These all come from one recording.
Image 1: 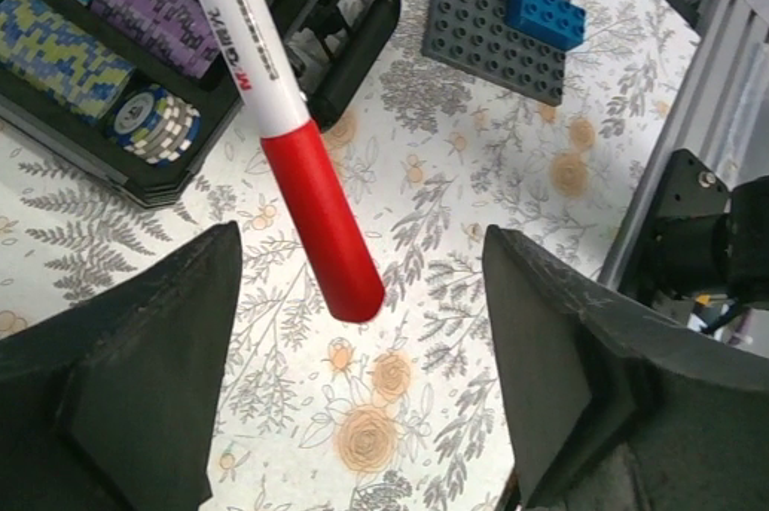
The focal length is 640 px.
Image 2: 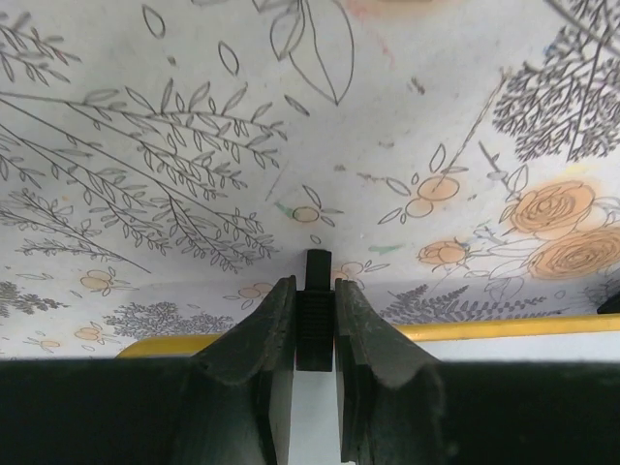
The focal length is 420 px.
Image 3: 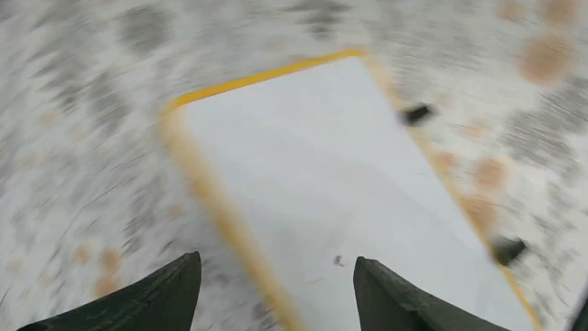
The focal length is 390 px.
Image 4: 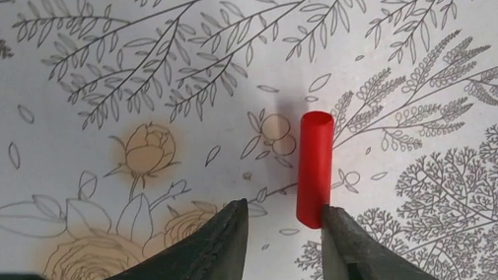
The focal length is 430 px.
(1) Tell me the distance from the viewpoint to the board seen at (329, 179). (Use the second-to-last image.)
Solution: 26.7cm
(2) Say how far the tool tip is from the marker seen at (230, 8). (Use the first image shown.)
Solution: 6.6cm
